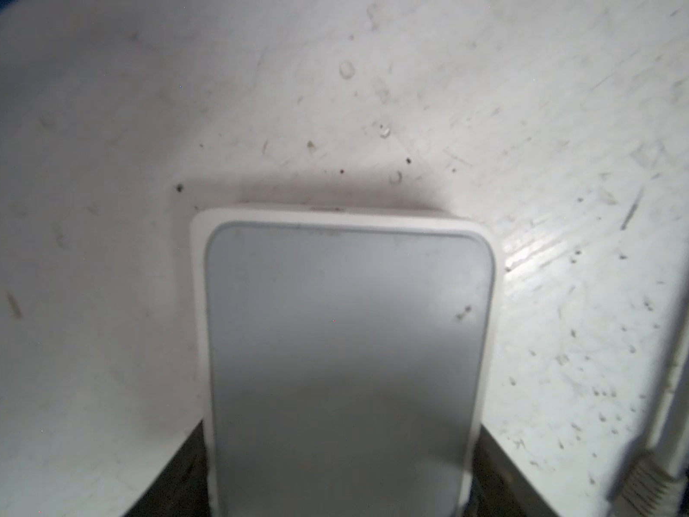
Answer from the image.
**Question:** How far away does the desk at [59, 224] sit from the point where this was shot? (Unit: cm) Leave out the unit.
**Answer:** 8.4

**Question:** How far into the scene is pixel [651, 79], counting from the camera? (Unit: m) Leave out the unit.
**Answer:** 0.076

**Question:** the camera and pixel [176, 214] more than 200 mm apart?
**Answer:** no

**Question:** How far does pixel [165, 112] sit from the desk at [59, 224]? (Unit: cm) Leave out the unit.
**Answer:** 4.6

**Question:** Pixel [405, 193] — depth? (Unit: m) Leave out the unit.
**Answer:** 0.082

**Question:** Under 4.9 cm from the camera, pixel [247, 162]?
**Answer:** no

